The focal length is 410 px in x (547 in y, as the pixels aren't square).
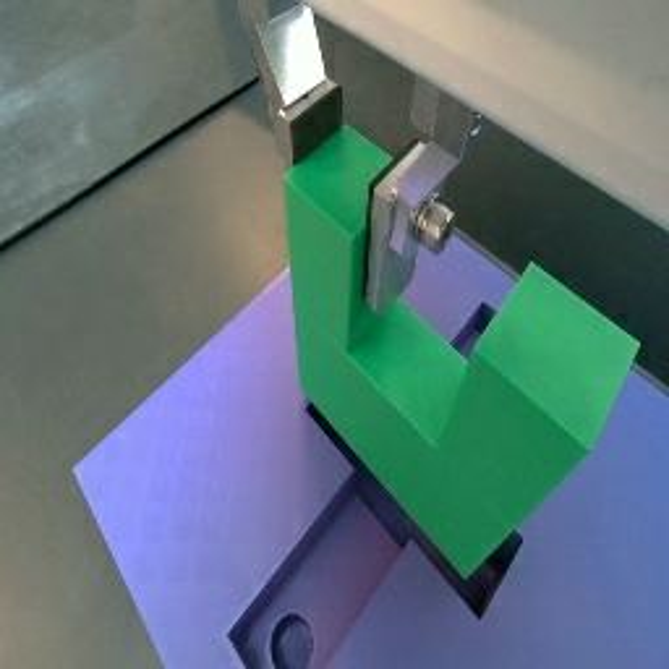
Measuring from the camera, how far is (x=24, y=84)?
356 mm

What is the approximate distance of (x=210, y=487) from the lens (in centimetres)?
19.2

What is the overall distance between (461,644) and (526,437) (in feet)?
0.292

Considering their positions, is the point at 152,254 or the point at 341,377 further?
the point at 152,254

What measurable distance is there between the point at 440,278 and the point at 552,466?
15.2 cm

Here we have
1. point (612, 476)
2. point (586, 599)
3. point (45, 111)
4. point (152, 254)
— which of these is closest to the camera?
point (586, 599)

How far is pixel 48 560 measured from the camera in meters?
0.231

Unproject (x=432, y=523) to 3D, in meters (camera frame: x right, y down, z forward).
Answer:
(0.044, 0.060, 0.170)

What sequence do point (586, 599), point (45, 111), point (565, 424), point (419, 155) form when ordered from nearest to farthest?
1. point (565, 424)
2. point (419, 155)
3. point (586, 599)
4. point (45, 111)

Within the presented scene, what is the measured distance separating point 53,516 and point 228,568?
0.458ft

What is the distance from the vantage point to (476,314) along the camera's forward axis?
23.9 cm

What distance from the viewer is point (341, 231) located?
12.3 centimetres

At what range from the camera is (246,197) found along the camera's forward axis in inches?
14.52

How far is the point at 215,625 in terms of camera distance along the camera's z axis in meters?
0.165

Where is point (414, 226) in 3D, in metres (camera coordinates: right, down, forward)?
(0.024, -0.023, 0.114)

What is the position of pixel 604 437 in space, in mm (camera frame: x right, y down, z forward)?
(134, 38, 195)

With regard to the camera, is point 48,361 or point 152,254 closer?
point 48,361

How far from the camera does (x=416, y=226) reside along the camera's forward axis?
0.373ft

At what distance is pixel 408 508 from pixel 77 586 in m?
0.187

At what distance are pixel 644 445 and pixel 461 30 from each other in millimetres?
195

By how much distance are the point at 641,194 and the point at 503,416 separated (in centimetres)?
5.8

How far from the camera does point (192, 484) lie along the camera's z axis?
0.192 meters
